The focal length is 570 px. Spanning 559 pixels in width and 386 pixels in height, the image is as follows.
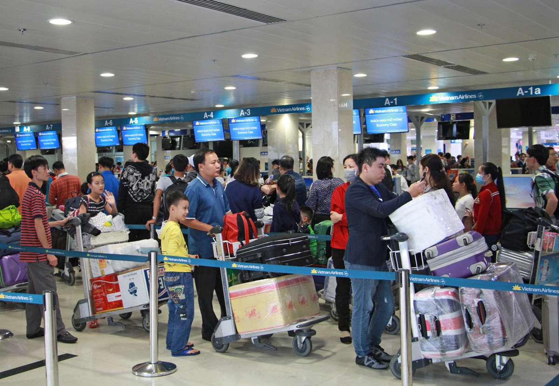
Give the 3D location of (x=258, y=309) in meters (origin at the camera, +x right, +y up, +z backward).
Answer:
(-0.16, -0.92, -4.47)

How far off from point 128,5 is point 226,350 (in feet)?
11.7

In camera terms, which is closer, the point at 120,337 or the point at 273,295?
the point at 273,295

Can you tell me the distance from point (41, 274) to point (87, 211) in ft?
4.56

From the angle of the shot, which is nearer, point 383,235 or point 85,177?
point 383,235

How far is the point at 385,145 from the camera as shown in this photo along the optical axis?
102ft

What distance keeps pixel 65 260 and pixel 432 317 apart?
18.9ft

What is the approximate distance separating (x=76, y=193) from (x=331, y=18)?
14.8 ft

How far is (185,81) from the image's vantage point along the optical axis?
11547mm

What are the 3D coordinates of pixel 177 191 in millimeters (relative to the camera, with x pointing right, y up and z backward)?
(-859, 14, -4766)

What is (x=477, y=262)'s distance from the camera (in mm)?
3947

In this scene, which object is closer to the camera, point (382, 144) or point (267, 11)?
point (267, 11)

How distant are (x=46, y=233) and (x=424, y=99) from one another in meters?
10.5

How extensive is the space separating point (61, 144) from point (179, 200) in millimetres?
19524

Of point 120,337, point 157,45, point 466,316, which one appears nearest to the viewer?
point 466,316

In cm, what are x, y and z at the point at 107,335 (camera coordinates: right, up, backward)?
(-165, -136, -543)

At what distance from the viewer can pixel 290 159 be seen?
705 centimetres

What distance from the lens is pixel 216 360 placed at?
15.0 feet

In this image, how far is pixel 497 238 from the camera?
6.17 meters

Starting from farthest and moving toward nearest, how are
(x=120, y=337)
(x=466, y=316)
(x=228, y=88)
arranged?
(x=228, y=88), (x=120, y=337), (x=466, y=316)

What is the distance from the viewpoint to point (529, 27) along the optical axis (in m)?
7.25

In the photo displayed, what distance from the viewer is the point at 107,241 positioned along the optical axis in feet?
19.0

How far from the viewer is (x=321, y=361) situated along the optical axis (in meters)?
4.53
